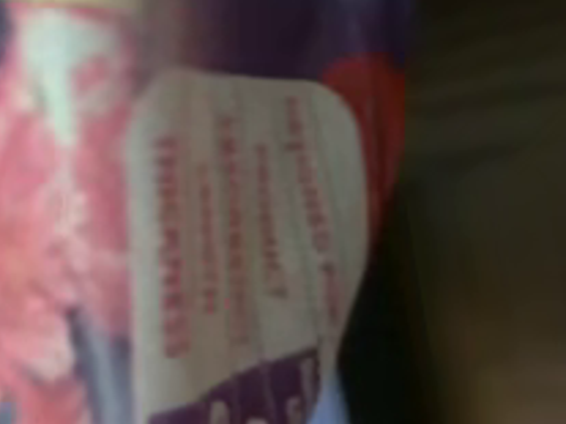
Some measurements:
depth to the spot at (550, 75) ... 23.6 cm
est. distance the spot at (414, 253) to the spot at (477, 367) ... 3.1 cm
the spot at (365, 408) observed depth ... 21.6 cm
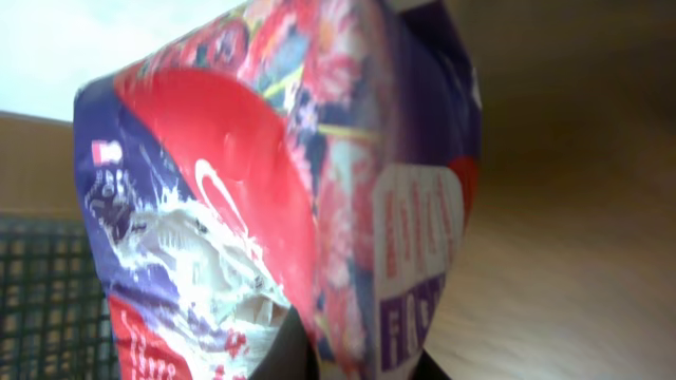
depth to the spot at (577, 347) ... 15.9 cm
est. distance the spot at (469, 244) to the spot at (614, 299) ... 6.9 cm
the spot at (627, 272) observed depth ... 14.9 cm
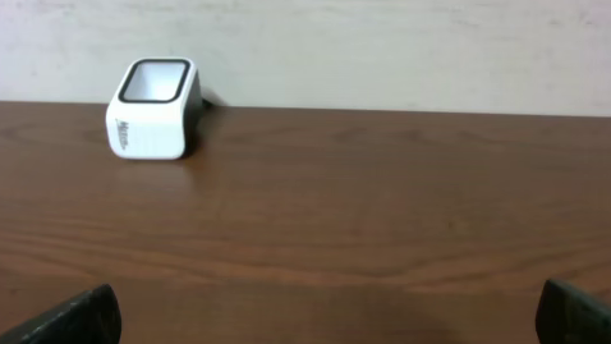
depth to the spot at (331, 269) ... 33.5 cm
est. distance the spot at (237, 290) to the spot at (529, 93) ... 49.9 cm
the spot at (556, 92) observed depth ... 57.5 cm
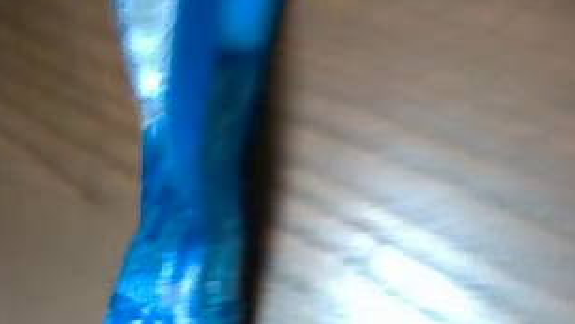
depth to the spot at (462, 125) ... 18.2 cm
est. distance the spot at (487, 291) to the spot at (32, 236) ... 20.1 cm
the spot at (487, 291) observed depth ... 19.0 cm
